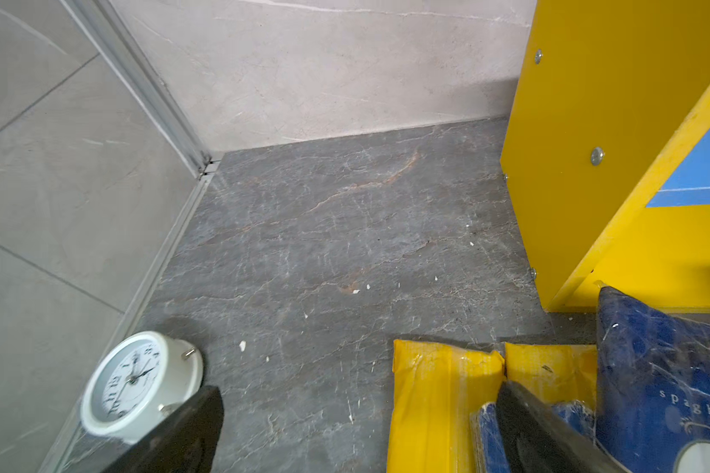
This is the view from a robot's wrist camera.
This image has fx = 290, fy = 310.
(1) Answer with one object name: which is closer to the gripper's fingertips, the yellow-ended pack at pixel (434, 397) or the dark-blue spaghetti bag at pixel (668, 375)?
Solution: the yellow-ended pack
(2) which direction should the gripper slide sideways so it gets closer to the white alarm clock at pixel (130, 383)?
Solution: left
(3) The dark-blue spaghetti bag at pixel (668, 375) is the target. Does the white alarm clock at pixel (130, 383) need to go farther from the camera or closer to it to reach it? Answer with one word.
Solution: closer
